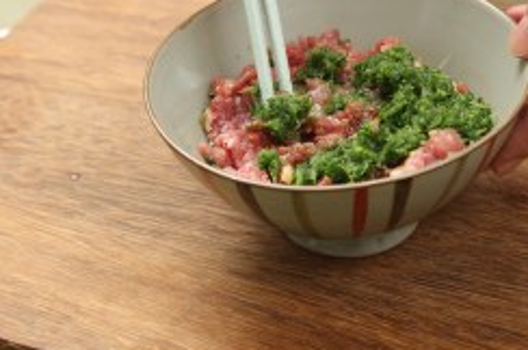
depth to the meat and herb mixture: 28 inches.
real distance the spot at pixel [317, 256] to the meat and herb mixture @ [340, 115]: 2 inches.
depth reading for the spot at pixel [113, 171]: 30 inches.
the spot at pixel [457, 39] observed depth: 30 inches.
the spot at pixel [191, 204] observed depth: 29 inches.
